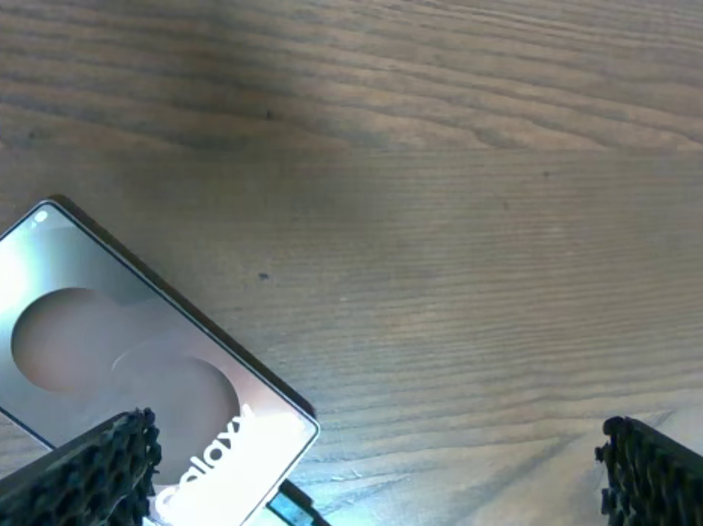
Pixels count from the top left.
Query: Is the separation between the phone @ <53, 326> and the tool tip below 5 inches? Write 1 for yes and 0 for no.
Result: 0
